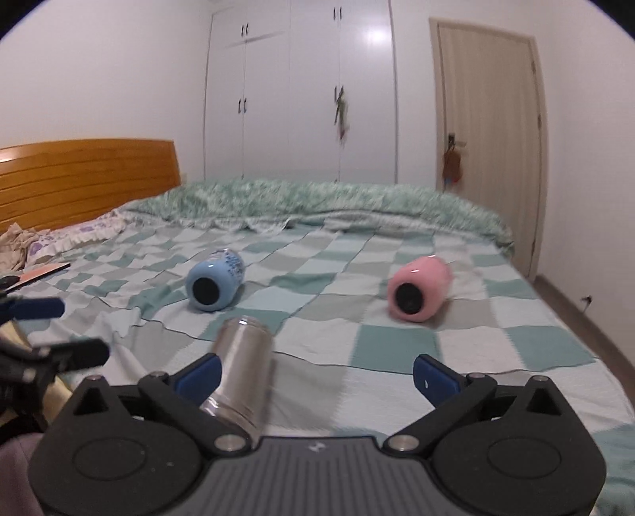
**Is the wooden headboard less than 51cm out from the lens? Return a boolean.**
false

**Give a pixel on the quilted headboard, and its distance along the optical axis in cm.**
I can't answer that: there isn't a quilted headboard in the photo.

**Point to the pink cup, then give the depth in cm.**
column 419, row 288, 38cm

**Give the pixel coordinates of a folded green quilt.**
column 318, row 199

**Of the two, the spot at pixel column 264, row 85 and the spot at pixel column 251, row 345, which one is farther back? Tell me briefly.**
The spot at pixel column 264, row 85 is the farther one.

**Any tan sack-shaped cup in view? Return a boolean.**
false

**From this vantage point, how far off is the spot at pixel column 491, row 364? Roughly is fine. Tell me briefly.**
It's about 28cm away.

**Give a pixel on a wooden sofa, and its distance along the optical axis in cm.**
There isn't a wooden sofa in this view.

